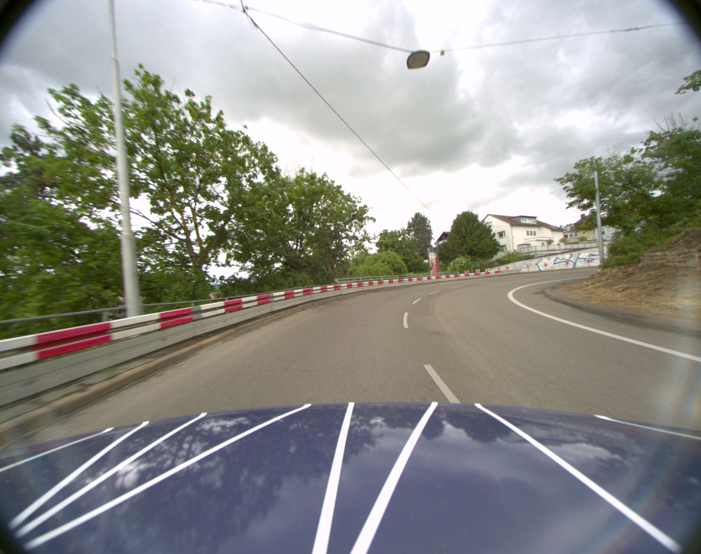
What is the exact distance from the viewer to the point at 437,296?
18.0 m

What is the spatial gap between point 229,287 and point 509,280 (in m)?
30.5

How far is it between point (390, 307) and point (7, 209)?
12870 mm

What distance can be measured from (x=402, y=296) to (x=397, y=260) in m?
20.1

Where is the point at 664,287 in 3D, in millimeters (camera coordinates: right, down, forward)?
(12416, 303, 9787)

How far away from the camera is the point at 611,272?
1636cm

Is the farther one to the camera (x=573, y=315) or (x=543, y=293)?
(x=543, y=293)

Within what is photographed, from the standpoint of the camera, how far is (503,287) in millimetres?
22693

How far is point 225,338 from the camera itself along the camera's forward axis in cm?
631

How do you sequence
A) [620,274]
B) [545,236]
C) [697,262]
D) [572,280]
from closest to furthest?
[697,262]
[620,274]
[572,280]
[545,236]

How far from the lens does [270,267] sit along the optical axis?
13.5m

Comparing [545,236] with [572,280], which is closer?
[572,280]

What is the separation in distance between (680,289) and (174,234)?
20.7 meters

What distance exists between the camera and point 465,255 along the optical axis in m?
45.5

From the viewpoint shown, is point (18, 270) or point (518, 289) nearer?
point (18, 270)

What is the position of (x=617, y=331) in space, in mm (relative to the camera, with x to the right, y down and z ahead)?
(7662, 1498, 7095)

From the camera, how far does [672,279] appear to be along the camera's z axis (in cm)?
1029

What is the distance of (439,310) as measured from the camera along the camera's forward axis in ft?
37.9

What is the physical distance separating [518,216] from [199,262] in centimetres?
5646

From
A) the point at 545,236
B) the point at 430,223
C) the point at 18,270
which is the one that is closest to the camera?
the point at 18,270

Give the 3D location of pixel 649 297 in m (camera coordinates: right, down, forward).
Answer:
(11.86, 0.71, 9.81)

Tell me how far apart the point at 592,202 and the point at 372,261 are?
2508 cm

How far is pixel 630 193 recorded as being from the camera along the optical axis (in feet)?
68.9
